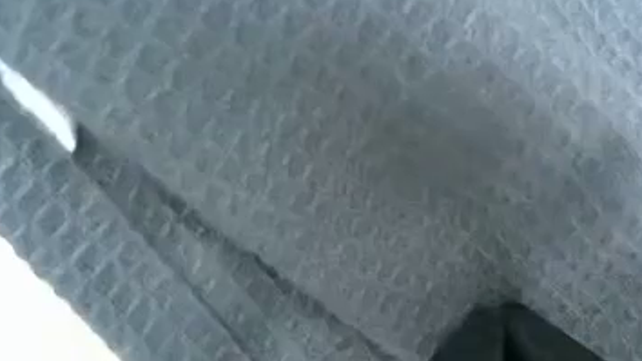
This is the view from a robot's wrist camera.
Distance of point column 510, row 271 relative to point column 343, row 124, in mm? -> 39 mm
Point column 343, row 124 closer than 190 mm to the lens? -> yes
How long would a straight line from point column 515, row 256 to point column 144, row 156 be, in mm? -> 62 mm
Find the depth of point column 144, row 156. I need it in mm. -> 94 mm
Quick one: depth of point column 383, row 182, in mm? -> 98 mm
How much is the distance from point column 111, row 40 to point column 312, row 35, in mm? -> 28 mm
